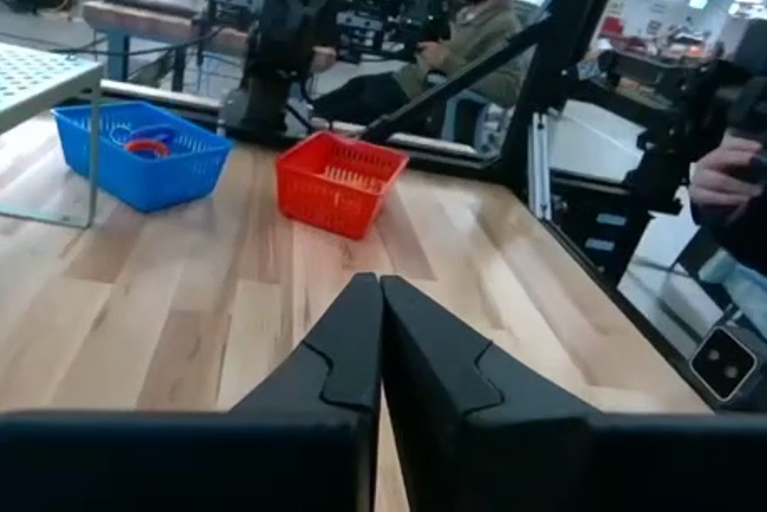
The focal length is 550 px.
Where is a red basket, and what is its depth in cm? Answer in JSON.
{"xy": [331, 185], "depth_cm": 52.2}
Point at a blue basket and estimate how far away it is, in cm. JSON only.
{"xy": [151, 183], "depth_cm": 49.0}
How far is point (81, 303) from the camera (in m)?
0.374
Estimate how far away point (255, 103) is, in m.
0.735
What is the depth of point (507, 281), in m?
0.517
